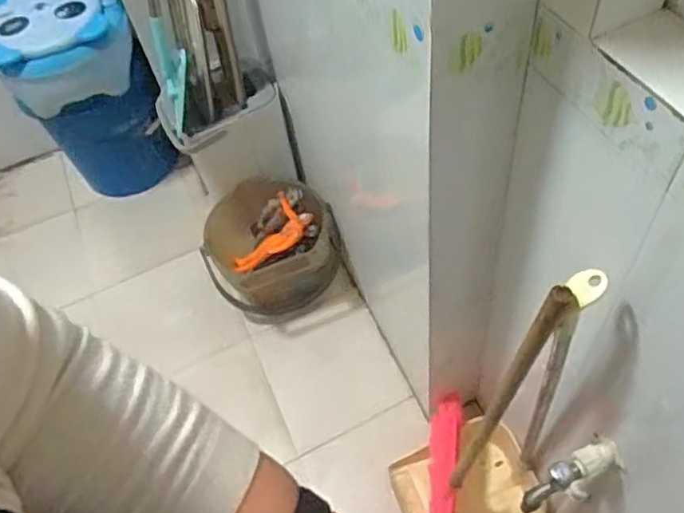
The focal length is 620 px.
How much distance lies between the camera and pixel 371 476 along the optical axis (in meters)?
1.243

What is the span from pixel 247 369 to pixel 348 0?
31.10 inches

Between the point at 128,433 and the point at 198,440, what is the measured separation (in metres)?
0.039

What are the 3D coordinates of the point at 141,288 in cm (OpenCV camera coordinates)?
(-47.2, 7.3, 151.5)

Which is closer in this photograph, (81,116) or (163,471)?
(163,471)

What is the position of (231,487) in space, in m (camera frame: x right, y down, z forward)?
(-0.062, 0.129, 0.366)

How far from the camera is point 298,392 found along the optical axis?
1.355 meters

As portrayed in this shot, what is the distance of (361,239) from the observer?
1435 millimetres

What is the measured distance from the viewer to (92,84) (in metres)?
1.409

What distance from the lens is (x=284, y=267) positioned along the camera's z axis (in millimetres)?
1285

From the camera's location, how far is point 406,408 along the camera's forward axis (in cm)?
129.1

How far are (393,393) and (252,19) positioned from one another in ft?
2.683

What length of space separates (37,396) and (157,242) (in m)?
1.468

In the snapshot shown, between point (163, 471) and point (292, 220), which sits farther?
point (292, 220)

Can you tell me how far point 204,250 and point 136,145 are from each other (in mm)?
460

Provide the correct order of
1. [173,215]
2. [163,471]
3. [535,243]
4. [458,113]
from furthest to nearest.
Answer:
[173,215]
[535,243]
[458,113]
[163,471]

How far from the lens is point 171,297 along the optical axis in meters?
1.504

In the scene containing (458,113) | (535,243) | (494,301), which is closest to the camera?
(458,113)

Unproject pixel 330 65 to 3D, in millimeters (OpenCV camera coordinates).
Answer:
(-25, -397, 1271)

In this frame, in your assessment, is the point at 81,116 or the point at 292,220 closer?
the point at 292,220

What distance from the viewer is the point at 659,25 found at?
47.6 cm

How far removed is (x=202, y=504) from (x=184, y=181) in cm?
142.5

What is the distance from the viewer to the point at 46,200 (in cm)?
181.8
